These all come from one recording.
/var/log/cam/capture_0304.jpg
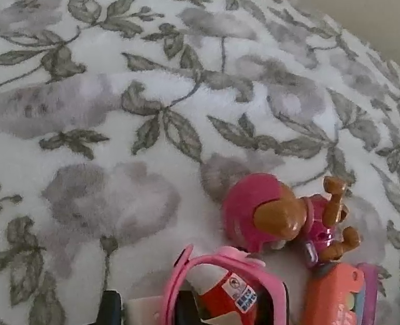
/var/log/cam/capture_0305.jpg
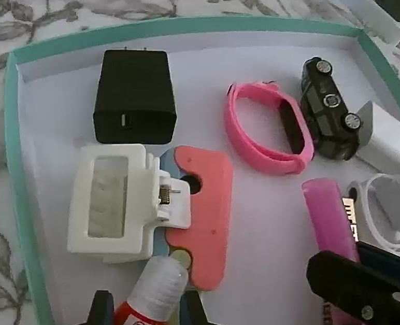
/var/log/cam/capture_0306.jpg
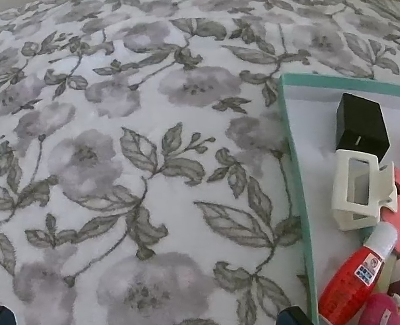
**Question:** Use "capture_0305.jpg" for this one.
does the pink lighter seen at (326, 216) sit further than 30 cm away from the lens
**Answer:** Nope.

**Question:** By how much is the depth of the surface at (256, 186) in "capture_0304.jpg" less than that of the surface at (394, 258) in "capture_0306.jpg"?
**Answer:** 3.7 cm.

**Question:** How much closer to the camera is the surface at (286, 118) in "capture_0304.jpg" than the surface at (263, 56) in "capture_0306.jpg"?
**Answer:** 10.4 cm.

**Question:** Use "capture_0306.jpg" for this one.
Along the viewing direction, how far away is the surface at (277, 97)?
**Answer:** 29.5 cm.

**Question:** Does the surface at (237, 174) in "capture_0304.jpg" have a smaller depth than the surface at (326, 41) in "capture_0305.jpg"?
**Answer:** Yep.

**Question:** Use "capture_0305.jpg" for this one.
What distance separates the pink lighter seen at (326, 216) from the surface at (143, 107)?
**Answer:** 10.2 cm.

